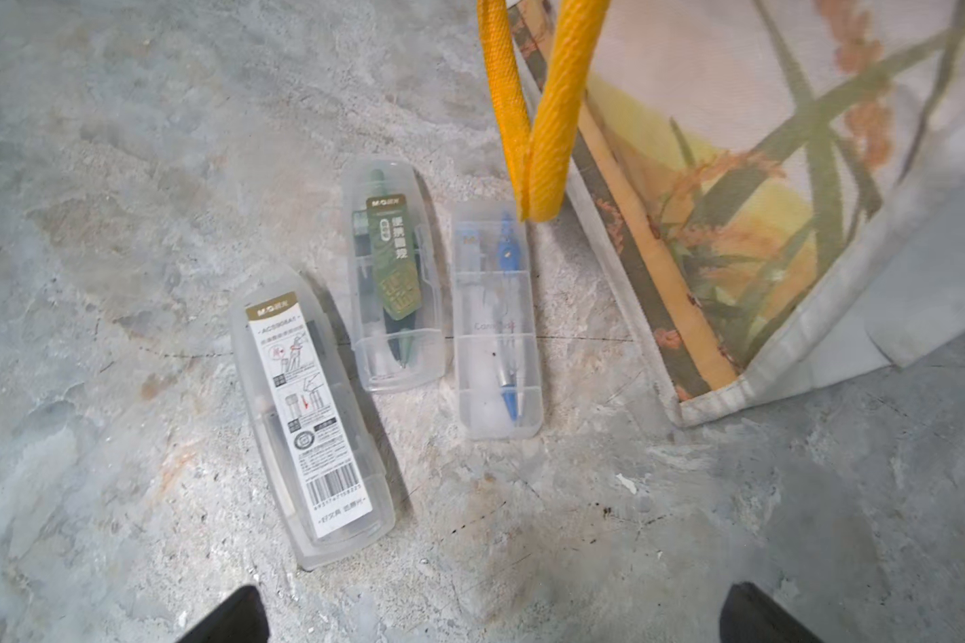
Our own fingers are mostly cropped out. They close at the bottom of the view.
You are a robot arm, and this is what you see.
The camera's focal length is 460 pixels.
The barcode label near (339, 481), relative to the gripper: left side or right side?
Answer:
left
How far to go forward till I'm level with the barcode label near (339, 481)? In metres, please.
Answer:
0.096 metres
